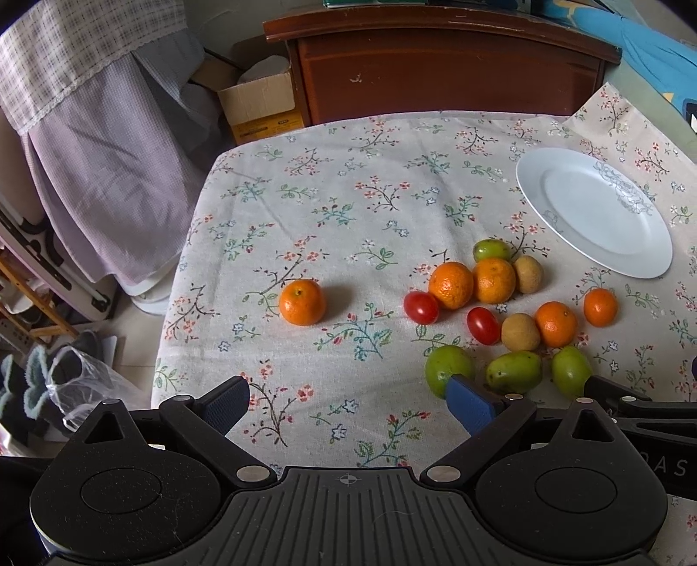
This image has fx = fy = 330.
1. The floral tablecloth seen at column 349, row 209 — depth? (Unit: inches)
roughly 11.8 inches
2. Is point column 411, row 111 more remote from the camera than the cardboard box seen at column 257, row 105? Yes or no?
no
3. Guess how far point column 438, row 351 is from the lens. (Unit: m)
roughly 0.187 metres
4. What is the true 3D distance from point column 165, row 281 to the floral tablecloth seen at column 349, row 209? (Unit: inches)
roughly 18.9 inches
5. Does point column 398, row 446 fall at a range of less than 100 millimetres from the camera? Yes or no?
no
